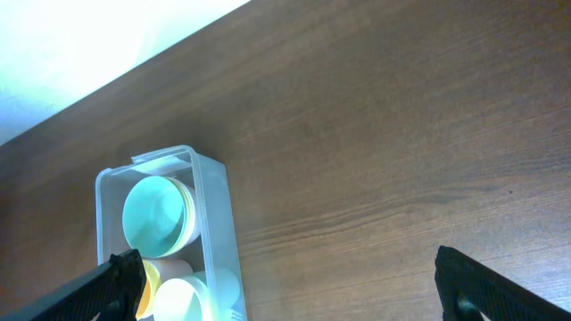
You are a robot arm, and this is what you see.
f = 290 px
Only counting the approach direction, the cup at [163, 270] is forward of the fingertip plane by 22.1 centimetres.
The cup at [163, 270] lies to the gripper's left.
